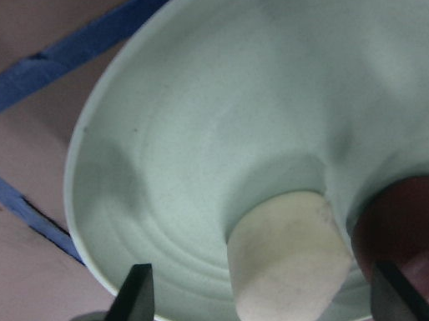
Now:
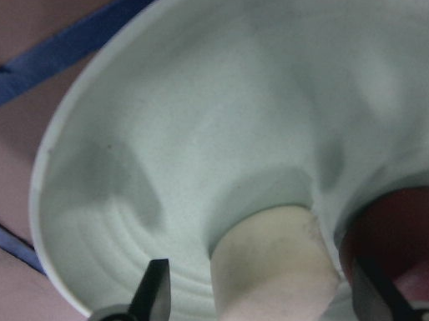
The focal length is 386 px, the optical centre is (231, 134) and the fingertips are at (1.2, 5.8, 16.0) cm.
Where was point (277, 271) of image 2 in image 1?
[292, 251]
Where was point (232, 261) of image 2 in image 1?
[248, 243]
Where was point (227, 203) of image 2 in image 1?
[244, 188]
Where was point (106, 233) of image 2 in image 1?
[130, 215]
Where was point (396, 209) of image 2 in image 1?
[407, 196]
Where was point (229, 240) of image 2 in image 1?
[246, 224]
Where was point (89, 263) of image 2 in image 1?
[114, 242]
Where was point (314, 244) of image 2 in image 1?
[327, 226]
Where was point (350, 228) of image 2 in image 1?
[363, 214]
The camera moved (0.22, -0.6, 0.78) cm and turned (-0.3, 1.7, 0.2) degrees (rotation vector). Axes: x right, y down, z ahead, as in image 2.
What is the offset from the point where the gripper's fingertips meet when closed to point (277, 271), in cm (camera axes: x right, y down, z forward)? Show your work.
Same point in image 1: (292, 251)
Lens distortion: small
Corrected for the turn = (292, 251) rotated by (0.3, -1.7, -0.2) degrees = (281, 248)
Shift in y = 248 - 271 = -23 px
Pixels from centre = 248 - 134 = 114 px
Depth = (focal length * move down - pixels from centre * move ahead) / shift = (386 * (-0.6) - 114 * 0.78) / (-23) = (-231.6 - 88.92) / (-23) = -320.52 / (-23) = 13.9 cm
Right of the camera = (x - centre x) * depth / focal length = (277 - 231) * 13.9 / 386 = 1.7 cm
Down from the camera = (y - centre y) * depth / focal length = (271 - 134) * 13.9 / 386 = 4.9 cm
From the fingertips = (right, down, depth) - fingertips = (1.7, 4.9, 13.9) - (1.2, 5.8, 16.0) = (0.5, -0.9, -2.1) cm
If I closed now, would that point be between the fingertips? maybe
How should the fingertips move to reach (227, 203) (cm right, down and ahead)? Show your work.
Same point in image 1: (244, 188)
Lens distortion: small
Corrected for the turn = (244, 188) rotated by (0.3, -1.7, -0.2) degrees = (233, 186)
Shift in y = 186 - 203 = -17 px
Pixels from centre = 186 - 134 = 52 px
Depth = (focal length * move down - pixels from centre * move ahead) / shift = (386 * (-0.6) - 52 * 0.78) / (-17) = (-231.6 - 40.56) / (-17) = -272.16 / (-17) = 16.0 cm
Right of the camera = (x - centre x) * depth / focal length = (227 - 231) * 16.0 / 386 = -0.2 cm
Down from the camera = (y - centre y) * depth / focal length = (203 - 134) * 16.0 / 386 = 2.9 cm
From the fingertips = (right, down, depth) - fingertips = (-0.2, 2.9, 16.0) - (1.2, 5.8, 16.0) = (-1.4, -2.9, 0.0) cm
If I closed now, would that point be between the fingertips? no
